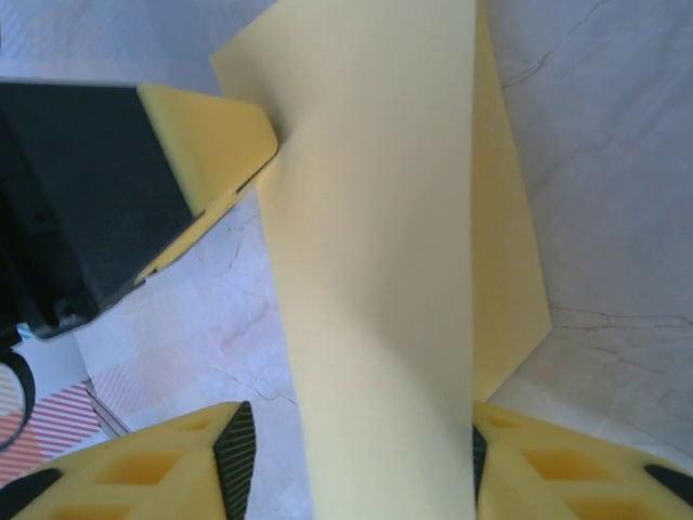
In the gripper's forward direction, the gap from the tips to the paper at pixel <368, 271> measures 4.5 cm.
